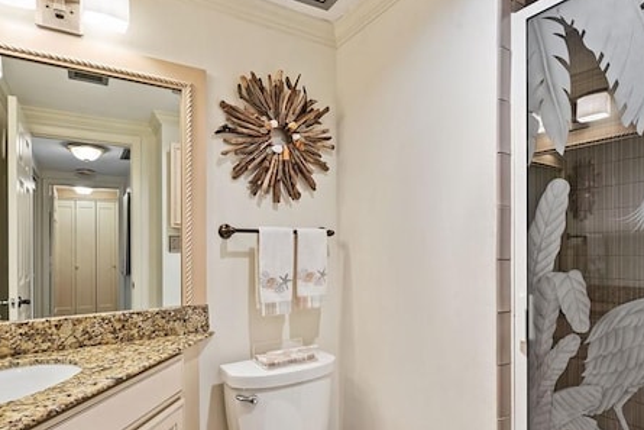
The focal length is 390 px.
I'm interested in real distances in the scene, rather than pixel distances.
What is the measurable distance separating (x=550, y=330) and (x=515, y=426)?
1.02ft

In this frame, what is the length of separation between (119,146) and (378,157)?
1.03 m

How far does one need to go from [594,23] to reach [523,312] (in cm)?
80

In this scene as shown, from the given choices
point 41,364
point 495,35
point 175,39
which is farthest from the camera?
point 175,39

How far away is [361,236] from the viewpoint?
1.77 metres

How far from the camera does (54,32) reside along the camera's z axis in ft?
4.37

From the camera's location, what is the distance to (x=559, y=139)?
47.3 inches

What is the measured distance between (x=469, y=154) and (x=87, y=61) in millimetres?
1350

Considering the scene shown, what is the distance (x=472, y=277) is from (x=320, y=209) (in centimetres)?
78

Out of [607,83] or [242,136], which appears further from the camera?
[242,136]

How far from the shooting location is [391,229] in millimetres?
1616

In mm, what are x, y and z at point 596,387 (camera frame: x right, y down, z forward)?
(726, 464, 1071)

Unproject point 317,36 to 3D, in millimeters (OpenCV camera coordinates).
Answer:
(-32, -814, 1913)

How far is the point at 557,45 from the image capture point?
1.23 metres

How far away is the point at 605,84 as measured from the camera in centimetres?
112

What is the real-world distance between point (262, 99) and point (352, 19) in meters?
0.55

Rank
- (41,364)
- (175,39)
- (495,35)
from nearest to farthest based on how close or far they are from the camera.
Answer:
(41,364)
(495,35)
(175,39)

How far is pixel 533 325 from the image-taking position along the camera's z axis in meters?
1.19

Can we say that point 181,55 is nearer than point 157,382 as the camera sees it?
No

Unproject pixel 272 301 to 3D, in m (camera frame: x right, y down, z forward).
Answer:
(-0.21, 0.36, 1.59)

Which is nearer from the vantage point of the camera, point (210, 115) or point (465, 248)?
point (465, 248)

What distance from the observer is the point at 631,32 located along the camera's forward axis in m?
1.08

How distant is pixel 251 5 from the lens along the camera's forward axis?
5.64 feet
